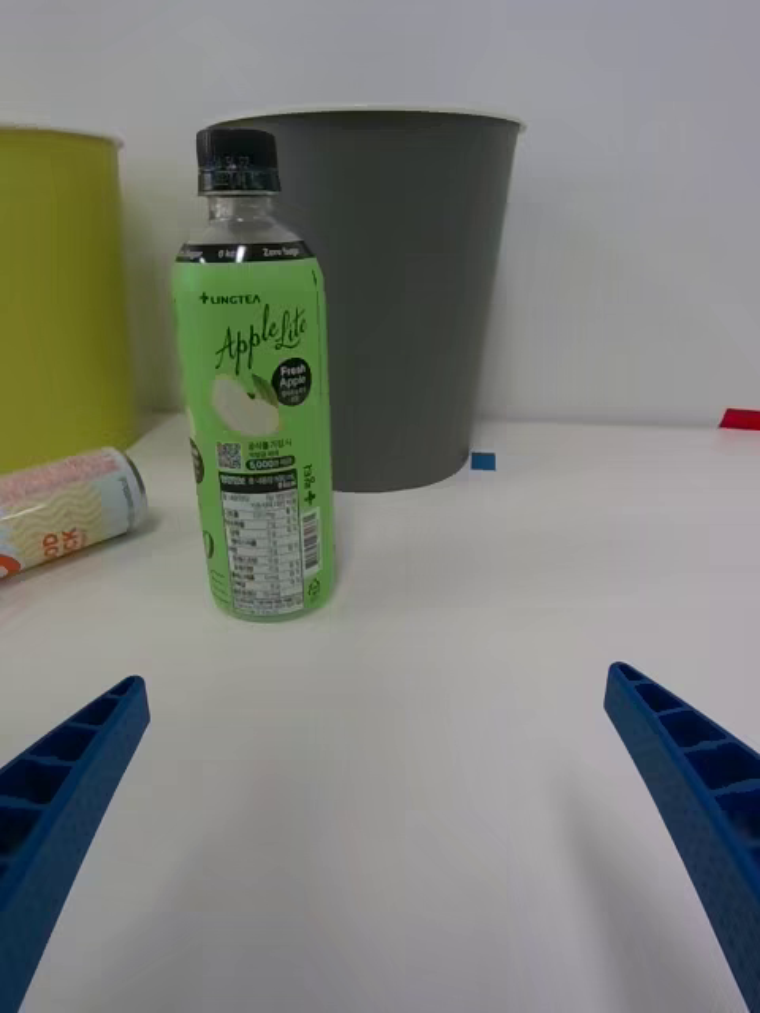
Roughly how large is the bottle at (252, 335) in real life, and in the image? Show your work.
True size ≈ 20.4 cm
Opposite edges: (231, 127), (282, 618)
Size in the image = √((282 − 231)² + (618 − 127)²) = 494 px
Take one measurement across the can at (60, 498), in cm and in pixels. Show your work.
True size ≈ 5.0 cm
Opposite edges: (49, 464), (78, 549)
Size in the image = √((78 − 49)² + (549 − 464)²) = 90 px
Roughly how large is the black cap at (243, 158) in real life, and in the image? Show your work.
True size ≈ 2.9 cm
Opposite edges: (198, 160), (276, 157)
Size in the image = √((276 − 198)² + (160 − 157)²) = 78 px
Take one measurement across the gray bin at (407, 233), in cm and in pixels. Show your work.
True size ≈ 22.5 cm
Opposite edges: (378, 110), (378, 489)
Size in the image = 489 − 110 = 379 px
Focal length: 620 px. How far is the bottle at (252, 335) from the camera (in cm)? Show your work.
Depth = focal length × true size ÷ size in the image = 620 × 20.4 ÷ 494 = 25.6 cm
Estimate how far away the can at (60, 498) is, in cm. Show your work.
Depth = focal length × true size ÷ size in the image = 620 × 5.0 ÷ 90 = 34.4 cm
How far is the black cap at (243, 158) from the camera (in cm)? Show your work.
Depth = focal length × true size ÷ size in the image = 620 × 2.9 ÷ 78 = 23.1 cm
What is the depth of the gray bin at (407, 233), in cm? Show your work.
Depth = focal length × true size ÷ size in the image = 620 × 22.5 ÷ 379 = 36.8 cm
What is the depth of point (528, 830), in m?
0.198
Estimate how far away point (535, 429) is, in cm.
55.8
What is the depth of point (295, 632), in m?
0.292
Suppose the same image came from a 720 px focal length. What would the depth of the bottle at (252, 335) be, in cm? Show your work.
Depth = focal length × true size ÷ size in the image = 720 × 20.4 ÷ 494 = 29.7 cm
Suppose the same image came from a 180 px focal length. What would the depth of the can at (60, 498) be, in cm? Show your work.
Depth = focal length × true size ÷ size in the image = 180 × 5.0 ÷ 90 = 10.0 cm
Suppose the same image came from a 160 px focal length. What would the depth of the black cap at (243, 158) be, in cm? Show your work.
Depth = focal length × true size ÷ size in the image = 160 × 2.9 ÷ 78 = 5.9 cm
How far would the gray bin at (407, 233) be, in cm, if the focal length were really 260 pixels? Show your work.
Depth = focal length × true size ÷ size in the image = 260 × 22.5 ÷ 379 = 15.4 cm
